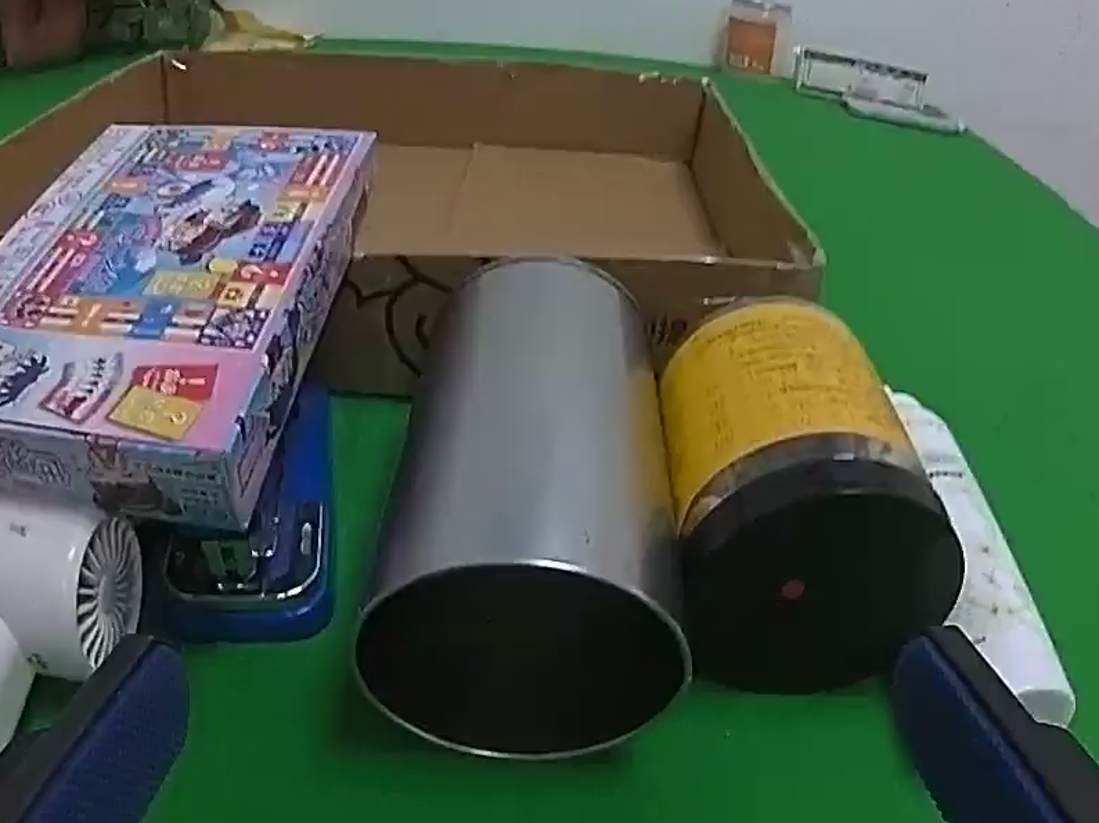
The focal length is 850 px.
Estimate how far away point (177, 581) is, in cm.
27.5
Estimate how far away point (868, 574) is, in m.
0.24
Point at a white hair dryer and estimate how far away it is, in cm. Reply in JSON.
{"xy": [32, 585], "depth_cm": 21.9}
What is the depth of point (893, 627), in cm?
25.5
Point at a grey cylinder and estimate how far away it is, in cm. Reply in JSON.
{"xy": [532, 667], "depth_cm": 27.1}
